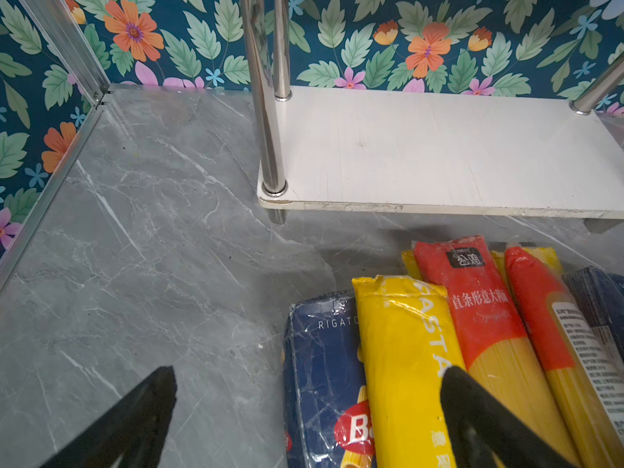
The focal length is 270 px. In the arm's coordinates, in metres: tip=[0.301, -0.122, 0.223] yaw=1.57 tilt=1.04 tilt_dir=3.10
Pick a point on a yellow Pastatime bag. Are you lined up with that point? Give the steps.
Yellow Pastatime bag: pixel (411, 350)
Going straight down, the gripper lands at: (297, 403)
Gap right in the picture: about 0.091 m
Gap up in the picture: about 0.032 m
Picture right, in the arm's axes = (cos(yaw), sin(yaw)) = (cos(1.57), sin(1.57)) = (0.001, 1.000)
Picture up, in the arm's axes = (-sin(yaw), cos(yaw)) = (-1.000, 0.001)
Move = gap right * picture right + gap up * picture up = 0.091 * (0.001, 1.000) + 0.032 * (-1.000, 0.001) = (-0.032, 0.091) m
New position = tip + move = (0.301, -0.122) + (-0.032, 0.091) = (0.269, -0.031) m
Length of the move = sqrt((-0.032)^2 + 0.091^2) = 0.096 m
Lined up (within 0.02 m)? 0.096 >= 0.02, so no
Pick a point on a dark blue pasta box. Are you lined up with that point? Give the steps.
Dark blue pasta box: pixel (327, 404)
Going straight down, the gripper lands at: (297, 403)
Gap right in the picture: about 0.025 m
Gap up in the picture: about 0.000 m
Picture right, in the arm's axes = (cos(yaw), sin(yaw)) = (cos(1.57), sin(1.57)) = (0.001, 1.000)
Picture up, in the arm's axes = (-sin(yaw), cos(yaw)) = (-1.000, 0.001)
Move = gap right * picture right + gap up * picture up = 0.025 * (0.001, 1.000) + 0.000 * (-1.000, 0.001) = (0.000, 0.025) m
New position = tip + move = (0.301, -0.122) + (0.000, 0.025) = (0.301, -0.097) m
Length of the move = sqrt(0.000^2 + 0.025^2) = 0.025 m
Lined up (within 0.02 m)? 0.025 >= 0.02, so no
